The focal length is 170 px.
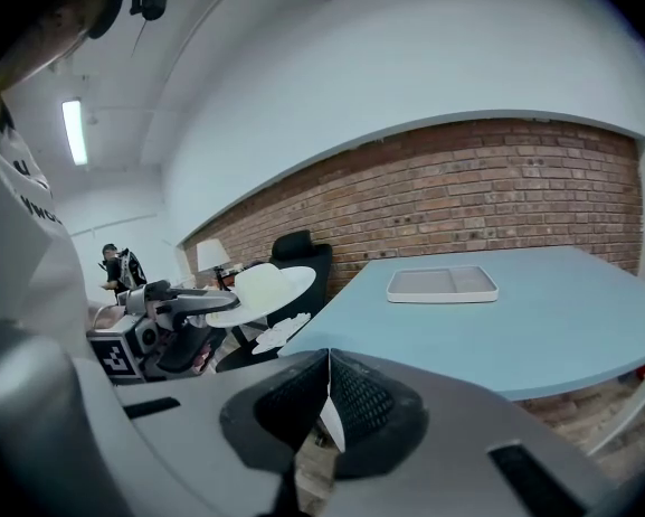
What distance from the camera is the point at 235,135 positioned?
116.9 cm

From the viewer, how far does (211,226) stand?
1.929 metres

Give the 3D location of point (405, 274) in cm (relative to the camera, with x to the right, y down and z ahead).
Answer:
(31.5, 6.1, 59.9)

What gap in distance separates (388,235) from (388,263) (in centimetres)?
17.6

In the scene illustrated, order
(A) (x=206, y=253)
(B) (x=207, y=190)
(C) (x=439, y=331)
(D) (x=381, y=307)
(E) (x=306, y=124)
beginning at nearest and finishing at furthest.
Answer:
(C) (x=439, y=331)
(D) (x=381, y=307)
(E) (x=306, y=124)
(A) (x=206, y=253)
(B) (x=207, y=190)

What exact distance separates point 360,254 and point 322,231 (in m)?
0.308

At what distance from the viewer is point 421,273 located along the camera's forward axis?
0.564m

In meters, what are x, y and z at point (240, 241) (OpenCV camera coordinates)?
(-0.848, -0.183, 1.670)

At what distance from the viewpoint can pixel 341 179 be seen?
98.7 centimetres

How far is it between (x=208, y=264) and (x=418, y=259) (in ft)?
4.033

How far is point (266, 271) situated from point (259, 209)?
1.365 meters

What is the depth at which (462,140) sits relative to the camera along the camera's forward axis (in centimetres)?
59.8

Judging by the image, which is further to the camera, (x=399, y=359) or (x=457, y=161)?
(x=457, y=161)

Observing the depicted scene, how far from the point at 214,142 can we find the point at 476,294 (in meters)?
2.160

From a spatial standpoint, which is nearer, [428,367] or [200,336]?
[200,336]

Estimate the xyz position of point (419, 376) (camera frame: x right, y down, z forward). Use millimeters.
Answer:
(47, 57, 64)

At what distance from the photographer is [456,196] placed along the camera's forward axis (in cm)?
69.3

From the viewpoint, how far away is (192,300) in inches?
7.03

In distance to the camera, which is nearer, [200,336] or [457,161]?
[200,336]

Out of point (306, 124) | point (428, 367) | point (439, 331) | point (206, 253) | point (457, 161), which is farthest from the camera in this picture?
point (206, 253)

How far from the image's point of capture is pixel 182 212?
6.805 ft

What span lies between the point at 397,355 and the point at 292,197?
1182mm

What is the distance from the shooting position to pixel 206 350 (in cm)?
17.4
